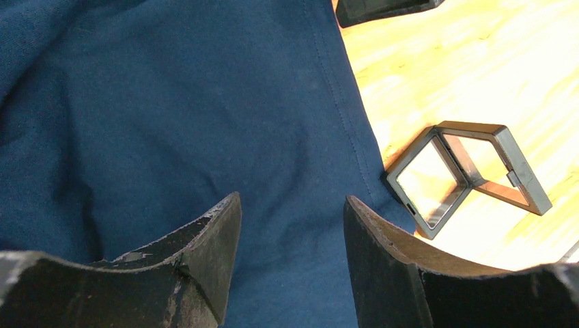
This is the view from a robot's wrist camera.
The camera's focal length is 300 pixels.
**Question:** What's the depth of the surface at 171,104 in this frame? Tell me briefly.
**Answer:** About 18.5 centimetres.

**Question:** What's the depth of the surface at 507,26 in this frame? Tell me briefly.
**Answer:** About 29.0 centimetres.

**Question:** What's the depth of the surface at 264,30 in this frame? Tell me briefly.
**Answer:** About 20.5 centimetres.

**Question:** What's the depth of the surface at 128,77 in this frame? Tell me briefly.
**Answer:** About 17.6 centimetres.

**Question:** What's the depth of the surface at 222,145 in this frame? Tell me briefly.
**Answer:** About 19.5 centimetres.

